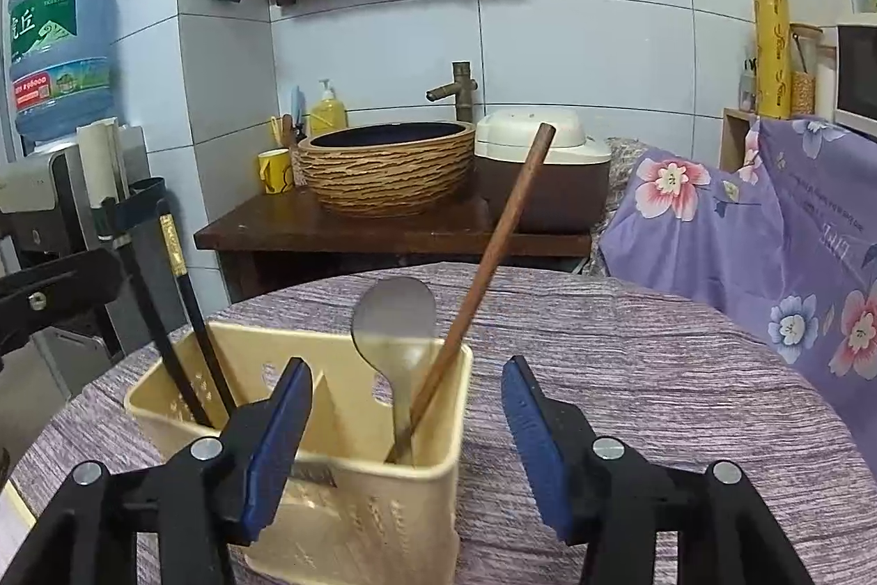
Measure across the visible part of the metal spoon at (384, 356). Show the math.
True size ≈ 2.9 cm
Opposite edges: (360, 354), (430, 360)
Size in pixels = √((430 - 360)² + (360 - 354)²) = 70 px
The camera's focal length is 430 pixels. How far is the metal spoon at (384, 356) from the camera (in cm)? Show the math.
Depth = focal length · true size / size in pixels = 430 · 2.9 / 70 = 17.8 cm
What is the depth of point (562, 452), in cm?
7.7
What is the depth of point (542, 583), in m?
0.191
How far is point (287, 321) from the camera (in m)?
0.494
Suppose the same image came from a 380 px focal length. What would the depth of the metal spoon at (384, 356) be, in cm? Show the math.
Depth = focal length · true size / size in pixels = 380 · 2.9 / 70 = 15.7 cm
